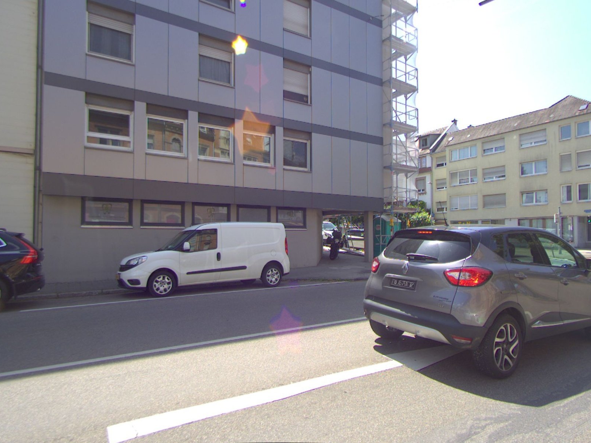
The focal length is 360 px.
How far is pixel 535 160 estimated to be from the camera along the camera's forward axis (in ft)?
128

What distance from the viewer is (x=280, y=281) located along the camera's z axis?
11211 mm

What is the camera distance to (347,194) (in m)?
16.3

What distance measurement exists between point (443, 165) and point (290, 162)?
40208 millimetres

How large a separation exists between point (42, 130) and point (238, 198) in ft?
20.7

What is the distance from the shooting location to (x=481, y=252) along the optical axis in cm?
393

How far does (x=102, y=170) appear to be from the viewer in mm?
10994

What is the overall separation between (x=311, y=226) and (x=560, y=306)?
11.6 meters

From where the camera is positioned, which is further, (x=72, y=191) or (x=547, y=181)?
(x=547, y=181)

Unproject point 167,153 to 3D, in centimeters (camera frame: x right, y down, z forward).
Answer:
(-439, -223, 1235)

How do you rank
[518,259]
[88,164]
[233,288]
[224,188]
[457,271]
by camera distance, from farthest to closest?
1. [224,188]
2. [88,164]
3. [233,288]
4. [518,259]
5. [457,271]

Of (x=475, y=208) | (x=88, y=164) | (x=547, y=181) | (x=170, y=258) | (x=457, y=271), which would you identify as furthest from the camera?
(x=475, y=208)

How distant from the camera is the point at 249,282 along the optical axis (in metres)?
11.3

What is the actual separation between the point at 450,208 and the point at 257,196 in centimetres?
3811

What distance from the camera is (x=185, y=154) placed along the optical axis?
41.3 ft

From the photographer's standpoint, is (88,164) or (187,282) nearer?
(187,282)

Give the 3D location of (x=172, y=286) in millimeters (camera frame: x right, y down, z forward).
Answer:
(-3033, 1533, 8816)

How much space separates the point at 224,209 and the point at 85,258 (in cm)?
489

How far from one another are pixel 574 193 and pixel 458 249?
40466mm

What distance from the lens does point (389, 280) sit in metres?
4.37

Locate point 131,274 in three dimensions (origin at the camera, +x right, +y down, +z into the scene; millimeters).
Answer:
(-3900, 1215, 8485)

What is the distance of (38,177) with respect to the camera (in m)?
10.5

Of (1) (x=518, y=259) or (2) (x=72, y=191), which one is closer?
(1) (x=518, y=259)
